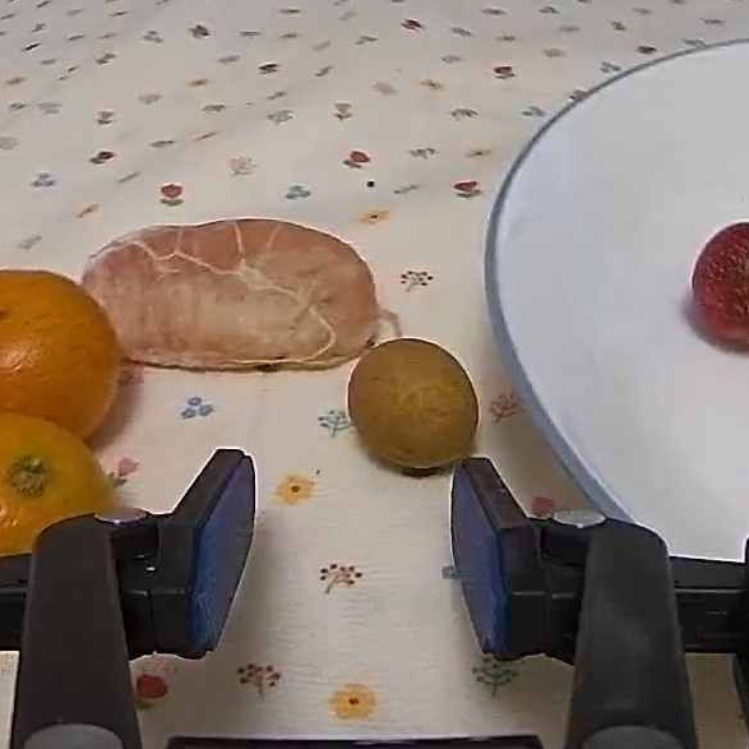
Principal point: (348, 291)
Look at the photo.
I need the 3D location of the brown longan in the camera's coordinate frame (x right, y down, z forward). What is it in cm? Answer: (1.0, 3.0, 18.3)
